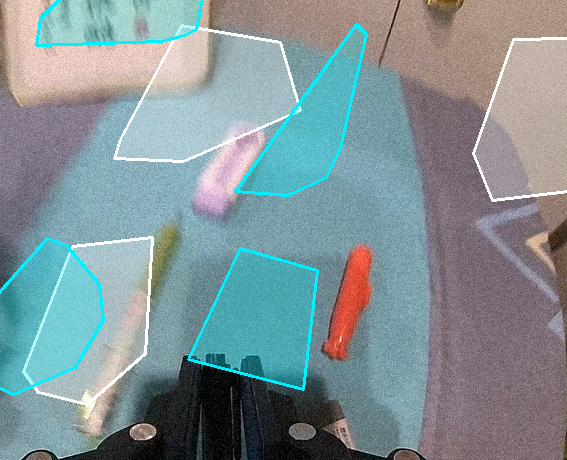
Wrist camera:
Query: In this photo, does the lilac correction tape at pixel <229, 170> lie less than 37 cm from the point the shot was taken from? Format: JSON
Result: {"result": true}
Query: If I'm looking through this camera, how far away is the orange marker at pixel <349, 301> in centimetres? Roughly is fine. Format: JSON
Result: {"result_cm": 18}
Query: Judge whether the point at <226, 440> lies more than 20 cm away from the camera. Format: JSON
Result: {"result": false}
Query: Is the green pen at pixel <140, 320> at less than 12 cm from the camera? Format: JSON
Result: {"result": false}
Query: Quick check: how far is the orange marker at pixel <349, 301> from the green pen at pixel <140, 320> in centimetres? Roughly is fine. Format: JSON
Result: {"result_cm": 11}
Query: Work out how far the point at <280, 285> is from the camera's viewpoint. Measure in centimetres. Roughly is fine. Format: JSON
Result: {"result_cm": 18}
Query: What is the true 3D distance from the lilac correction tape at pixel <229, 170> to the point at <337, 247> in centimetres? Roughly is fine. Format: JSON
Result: {"result_cm": 8}
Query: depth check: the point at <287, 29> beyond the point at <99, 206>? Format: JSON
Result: {"result": true}
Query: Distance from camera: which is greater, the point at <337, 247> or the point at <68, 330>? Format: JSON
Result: {"result": "point at <337, 247>"}
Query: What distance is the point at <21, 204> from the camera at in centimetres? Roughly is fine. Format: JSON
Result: {"result_cm": 18}
